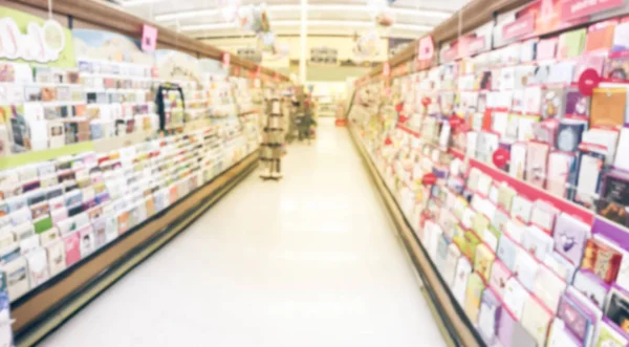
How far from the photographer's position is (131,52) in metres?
3.60

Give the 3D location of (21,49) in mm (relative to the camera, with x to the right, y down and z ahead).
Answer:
(-1616, -682, 2312)

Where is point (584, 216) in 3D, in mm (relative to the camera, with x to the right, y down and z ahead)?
(882, 140, 1369)

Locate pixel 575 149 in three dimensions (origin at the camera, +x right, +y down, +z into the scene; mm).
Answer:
(893, -83, 1438)

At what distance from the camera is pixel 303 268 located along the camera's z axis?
3664 millimetres

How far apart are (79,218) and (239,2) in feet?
19.1

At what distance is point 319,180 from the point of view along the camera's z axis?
7379 mm

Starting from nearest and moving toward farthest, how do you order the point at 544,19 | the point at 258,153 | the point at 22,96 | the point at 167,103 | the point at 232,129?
the point at 544,19, the point at 22,96, the point at 167,103, the point at 232,129, the point at 258,153

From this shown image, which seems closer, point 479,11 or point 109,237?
point 479,11

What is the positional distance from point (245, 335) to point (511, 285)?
1.61 meters

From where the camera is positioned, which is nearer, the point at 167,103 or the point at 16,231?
the point at 16,231

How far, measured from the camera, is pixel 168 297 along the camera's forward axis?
3.11m

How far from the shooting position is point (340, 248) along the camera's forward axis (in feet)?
13.6

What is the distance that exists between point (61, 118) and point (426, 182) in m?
2.52

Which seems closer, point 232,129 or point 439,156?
point 439,156

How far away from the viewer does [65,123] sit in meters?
2.73

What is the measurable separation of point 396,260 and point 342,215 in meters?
1.51

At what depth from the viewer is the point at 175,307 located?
2951 mm

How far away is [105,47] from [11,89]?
104 centimetres

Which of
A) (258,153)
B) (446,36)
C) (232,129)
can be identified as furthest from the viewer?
(258,153)

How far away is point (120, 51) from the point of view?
340 centimetres

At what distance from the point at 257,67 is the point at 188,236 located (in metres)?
5.37

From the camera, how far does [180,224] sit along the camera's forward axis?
449 cm
